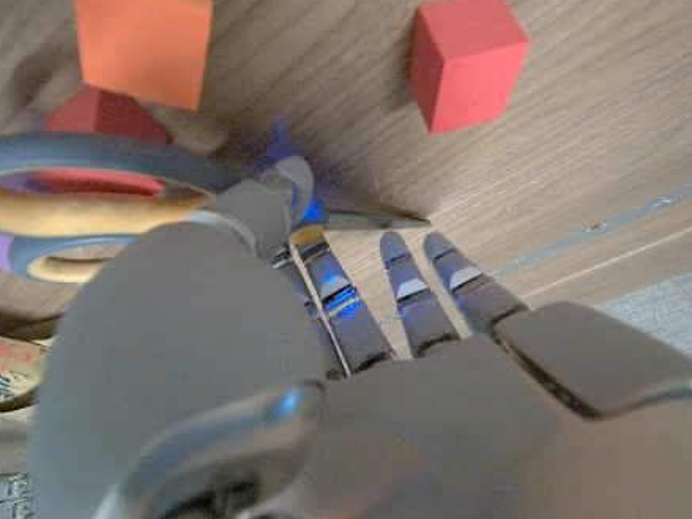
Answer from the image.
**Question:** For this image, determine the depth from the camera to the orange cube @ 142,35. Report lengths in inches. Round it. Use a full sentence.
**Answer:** Relative to the camera, the orange cube @ 142,35 sits at a depth of 3 inches.

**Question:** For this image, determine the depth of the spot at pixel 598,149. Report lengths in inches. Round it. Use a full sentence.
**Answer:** Relative to the camera, the spot at pixel 598,149 sits at a depth of 8 inches.

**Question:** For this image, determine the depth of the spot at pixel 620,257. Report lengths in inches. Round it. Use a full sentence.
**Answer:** Relative to the camera, the spot at pixel 620,257 sits at a depth of 14 inches.

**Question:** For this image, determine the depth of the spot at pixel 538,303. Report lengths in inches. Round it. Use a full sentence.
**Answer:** Relative to the camera, the spot at pixel 538,303 sits at a depth of 17 inches.

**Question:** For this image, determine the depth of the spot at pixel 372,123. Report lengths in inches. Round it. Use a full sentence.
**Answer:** Relative to the camera, the spot at pixel 372,123 sits at a depth of 6 inches.

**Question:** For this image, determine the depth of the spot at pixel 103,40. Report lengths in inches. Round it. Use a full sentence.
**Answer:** Relative to the camera, the spot at pixel 103,40 sits at a depth of 3 inches.

